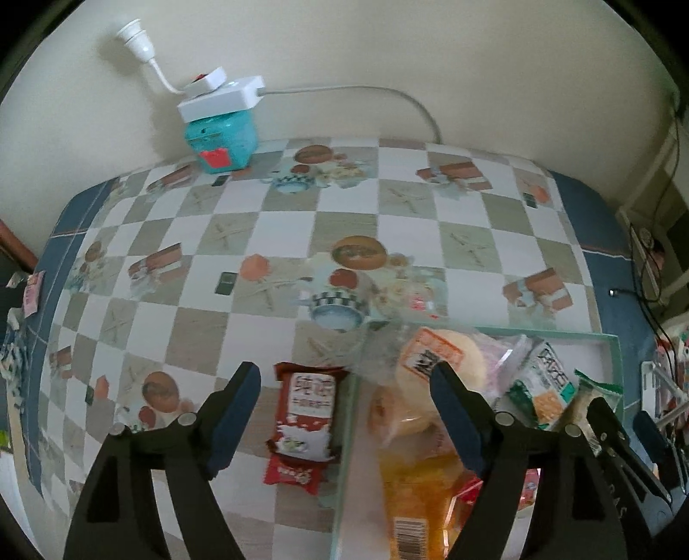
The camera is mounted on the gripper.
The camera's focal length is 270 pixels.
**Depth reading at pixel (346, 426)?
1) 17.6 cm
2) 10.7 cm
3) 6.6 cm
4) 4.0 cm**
1)

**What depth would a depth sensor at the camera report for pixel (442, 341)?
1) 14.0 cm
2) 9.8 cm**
1)

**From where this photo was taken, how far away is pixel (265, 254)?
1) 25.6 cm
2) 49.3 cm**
1)

